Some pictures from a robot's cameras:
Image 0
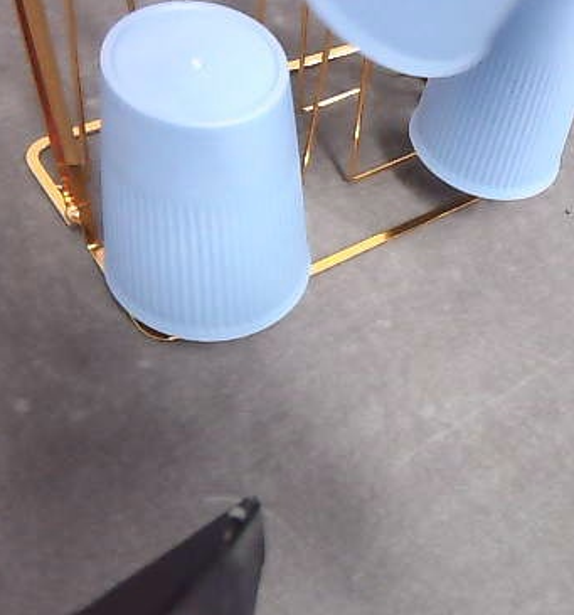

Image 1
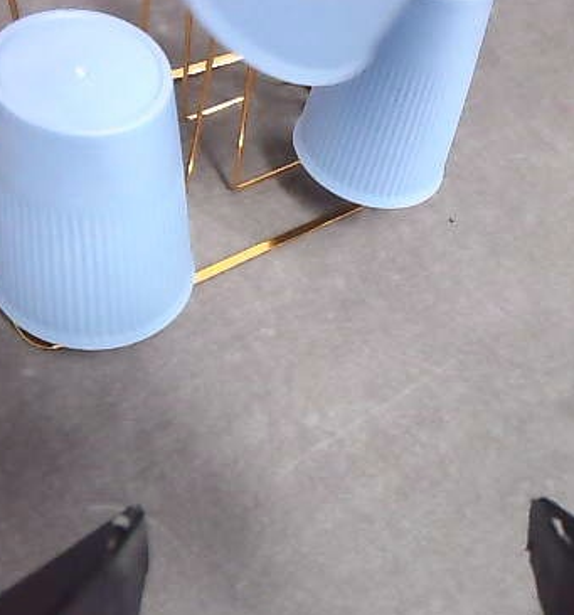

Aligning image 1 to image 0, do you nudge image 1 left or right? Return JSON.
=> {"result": "right"}
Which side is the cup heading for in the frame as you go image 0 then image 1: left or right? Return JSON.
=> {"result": "left"}
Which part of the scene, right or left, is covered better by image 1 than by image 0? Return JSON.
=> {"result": "right"}
